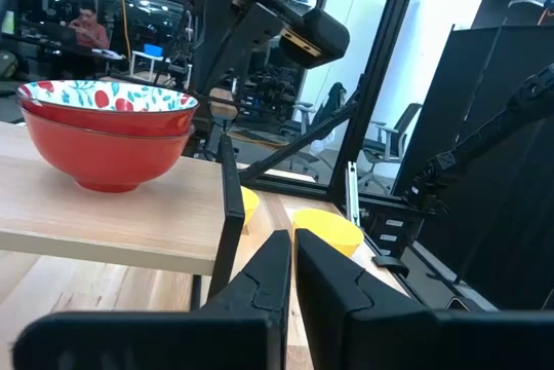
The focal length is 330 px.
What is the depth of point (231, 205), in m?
0.196
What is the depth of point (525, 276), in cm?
192.9
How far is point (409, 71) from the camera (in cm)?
343.5
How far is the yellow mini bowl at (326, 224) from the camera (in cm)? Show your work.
Real span ≈ 11.6 cm
Opposite edges: (294, 214), (360, 243)
Span in pixels = √((360 - 294)² + (243 - 214)²) = 72 px
Depth = focal length × real span / span in pixels = 330 × 11.6 / 72 = 53.2 cm
